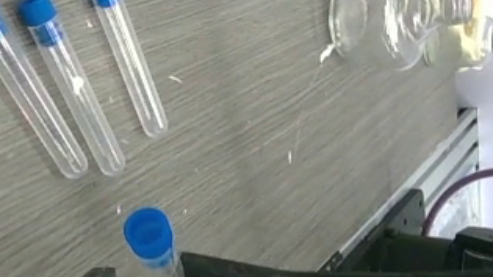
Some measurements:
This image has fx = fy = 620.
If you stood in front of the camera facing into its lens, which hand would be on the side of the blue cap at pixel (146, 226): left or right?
Right.
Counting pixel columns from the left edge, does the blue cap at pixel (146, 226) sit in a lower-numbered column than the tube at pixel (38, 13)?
No.
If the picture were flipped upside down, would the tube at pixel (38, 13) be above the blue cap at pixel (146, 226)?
No.
